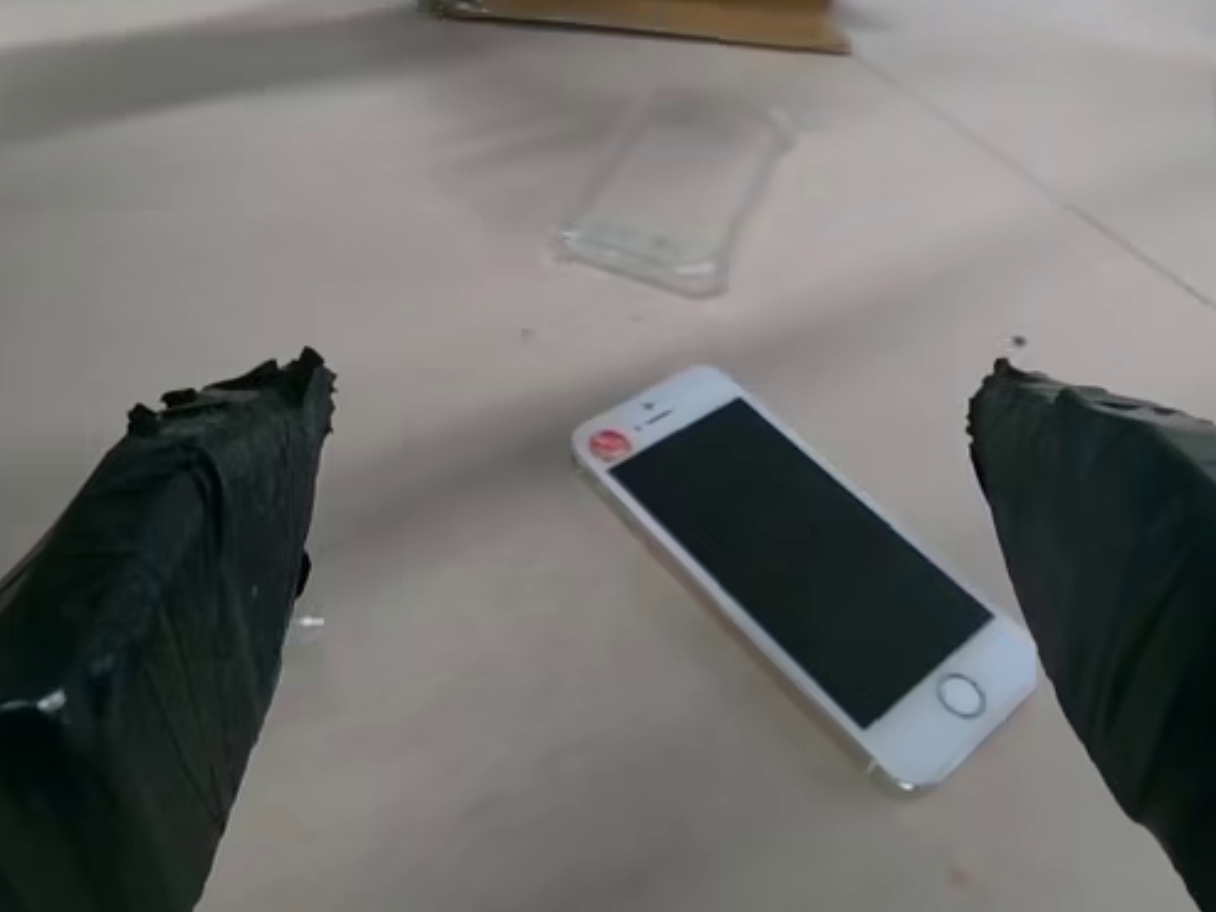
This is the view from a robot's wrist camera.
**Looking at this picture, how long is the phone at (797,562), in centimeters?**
11.7cm

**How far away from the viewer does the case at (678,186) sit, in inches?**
13.7in

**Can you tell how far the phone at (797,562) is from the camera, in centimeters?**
23.6cm

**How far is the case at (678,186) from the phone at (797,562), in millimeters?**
156mm

